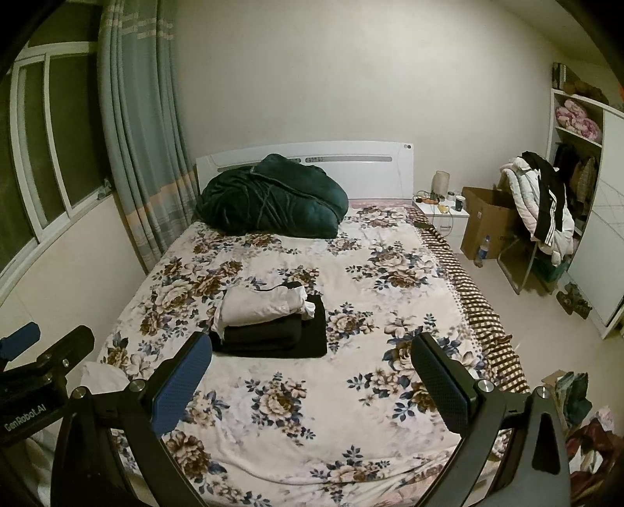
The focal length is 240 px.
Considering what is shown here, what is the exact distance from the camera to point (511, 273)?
1.804 metres

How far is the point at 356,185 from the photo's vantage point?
1.996m

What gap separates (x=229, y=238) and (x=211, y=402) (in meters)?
1.110

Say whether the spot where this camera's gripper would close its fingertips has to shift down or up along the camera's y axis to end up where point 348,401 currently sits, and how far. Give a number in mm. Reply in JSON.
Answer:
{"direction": "down", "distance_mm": 409}

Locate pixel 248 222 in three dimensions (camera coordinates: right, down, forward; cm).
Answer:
(-40.1, -28.0, 152.5)

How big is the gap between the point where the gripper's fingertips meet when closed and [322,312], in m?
0.896

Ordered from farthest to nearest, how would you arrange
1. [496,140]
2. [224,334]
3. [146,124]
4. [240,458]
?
[496,140] → [146,124] → [224,334] → [240,458]

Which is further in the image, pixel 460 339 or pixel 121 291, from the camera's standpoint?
pixel 121 291

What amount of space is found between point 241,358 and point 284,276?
50.3cm

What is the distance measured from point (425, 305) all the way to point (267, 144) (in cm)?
176.0

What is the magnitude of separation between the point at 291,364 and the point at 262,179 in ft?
4.025

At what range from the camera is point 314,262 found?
132.3 centimetres

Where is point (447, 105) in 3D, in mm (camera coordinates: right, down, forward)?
(1240, -1438, 1542)

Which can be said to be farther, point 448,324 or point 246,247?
point 246,247

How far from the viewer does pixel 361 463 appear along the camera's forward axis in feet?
1.720

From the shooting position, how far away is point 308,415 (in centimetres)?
66.3

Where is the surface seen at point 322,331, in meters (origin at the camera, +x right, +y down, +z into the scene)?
(0.048, 0.261, 0.923)

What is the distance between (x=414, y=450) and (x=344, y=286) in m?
0.801

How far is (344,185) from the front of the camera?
1.998 metres

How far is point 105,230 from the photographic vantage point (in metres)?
1.105

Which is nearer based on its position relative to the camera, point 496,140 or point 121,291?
point 121,291

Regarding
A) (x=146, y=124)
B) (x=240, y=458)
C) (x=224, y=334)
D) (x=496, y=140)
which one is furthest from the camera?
(x=496, y=140)

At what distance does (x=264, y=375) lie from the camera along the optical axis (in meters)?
0.787

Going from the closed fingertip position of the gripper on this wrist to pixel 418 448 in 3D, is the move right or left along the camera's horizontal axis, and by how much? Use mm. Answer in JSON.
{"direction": "right", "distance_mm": 329}

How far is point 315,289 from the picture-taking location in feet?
3.749

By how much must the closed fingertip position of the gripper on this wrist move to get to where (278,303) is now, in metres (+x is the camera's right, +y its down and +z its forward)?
(-0.112, 0.098, 0.709)

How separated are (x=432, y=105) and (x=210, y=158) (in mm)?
2070
